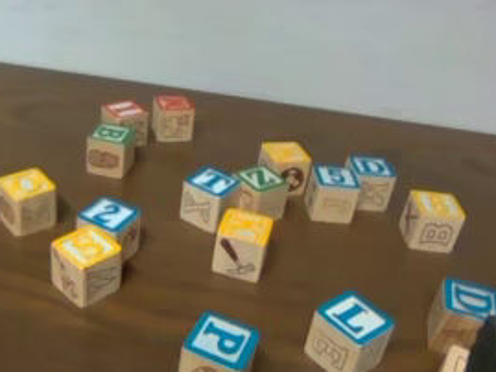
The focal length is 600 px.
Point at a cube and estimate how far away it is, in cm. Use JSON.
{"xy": [353, 328], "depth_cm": 30.1}
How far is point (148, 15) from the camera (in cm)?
59.2
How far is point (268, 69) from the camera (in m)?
0.599
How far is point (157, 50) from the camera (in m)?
0.608
